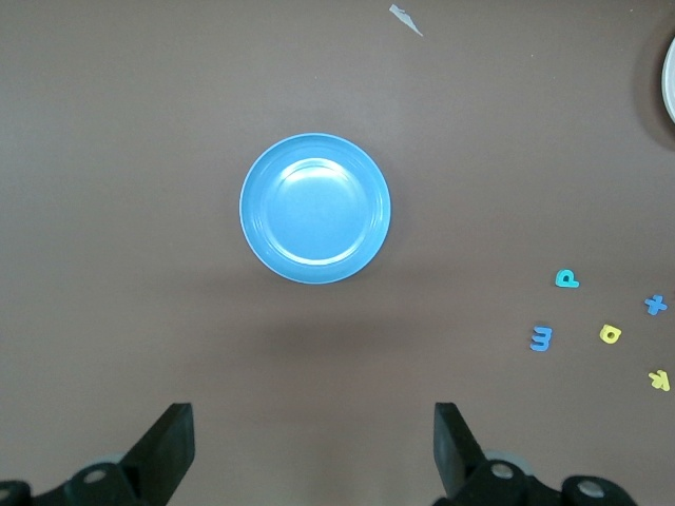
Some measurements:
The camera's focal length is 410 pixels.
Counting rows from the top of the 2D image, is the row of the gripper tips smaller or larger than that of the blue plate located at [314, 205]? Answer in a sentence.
The row number is larger for the gripper tips.
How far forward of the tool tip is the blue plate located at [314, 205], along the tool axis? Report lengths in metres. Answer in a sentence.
Counting only the direction the gripper points, the blue plate located at [314, 205] is ahead of the jaw tips by 0.399 m.
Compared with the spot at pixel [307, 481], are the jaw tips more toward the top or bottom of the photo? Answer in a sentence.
The jaw tips are closer to the top edge than the spot at pixel [307, 481].
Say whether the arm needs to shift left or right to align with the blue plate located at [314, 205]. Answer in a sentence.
Relative to my fingers, the blue plate located at [314, 205] is on my left.
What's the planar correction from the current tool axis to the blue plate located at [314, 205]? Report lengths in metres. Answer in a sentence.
The sideways and vertical offset from the gripper's axis to the blue plate located at [314, 205] is 0.026 m left and 0.099 m up.
